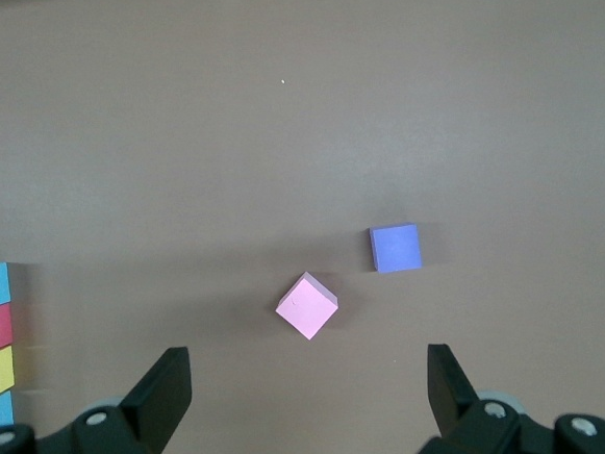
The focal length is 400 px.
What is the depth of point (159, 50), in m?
0.595
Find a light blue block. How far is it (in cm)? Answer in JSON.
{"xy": [5, 297], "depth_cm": 59.1}
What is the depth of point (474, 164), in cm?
60.5
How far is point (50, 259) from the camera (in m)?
0.597
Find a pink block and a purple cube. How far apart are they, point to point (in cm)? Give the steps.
Pink block: at (308, 303), depth ≈ 54.6 cm
Purple cube: at (397, 251), depth ≈ 54.3 cm
Offset across the image ≈ 13.9 cm
Depth offset = 54.6 - 54.3 = 0.3 cm
Distance = √(offset across the image² + depth offset²) = √(13.9² + 0.3²) = 13.9 cm
